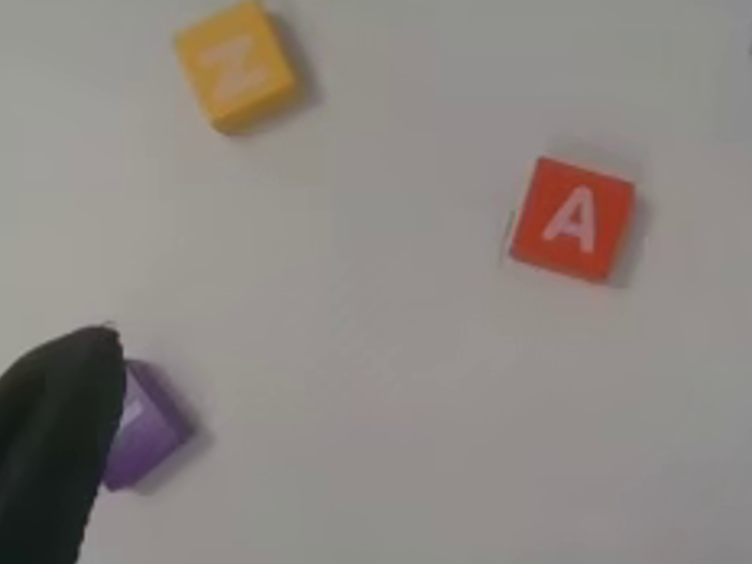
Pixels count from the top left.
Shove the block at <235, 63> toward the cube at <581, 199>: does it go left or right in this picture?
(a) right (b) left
a
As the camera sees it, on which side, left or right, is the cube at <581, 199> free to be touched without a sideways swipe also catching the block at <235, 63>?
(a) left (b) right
b
